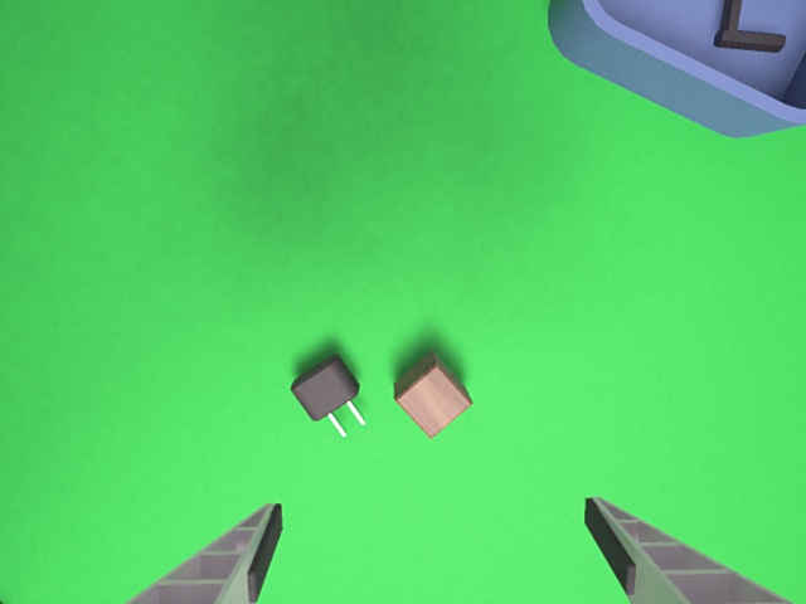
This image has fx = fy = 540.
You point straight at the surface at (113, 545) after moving 0.182 m left and 0.103 m down.
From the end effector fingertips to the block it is 0.111 m.
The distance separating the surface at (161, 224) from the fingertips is 0.217 m.
